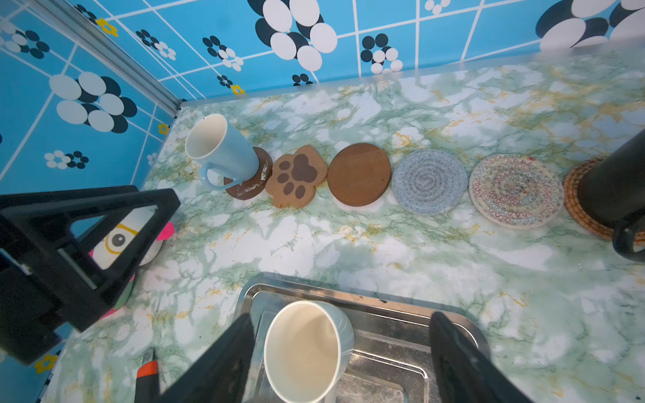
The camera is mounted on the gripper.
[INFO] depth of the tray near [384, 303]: 305 mm.
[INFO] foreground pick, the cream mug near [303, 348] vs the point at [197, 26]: The cream mug near [303, 348].
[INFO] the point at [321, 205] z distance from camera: 396 mm.
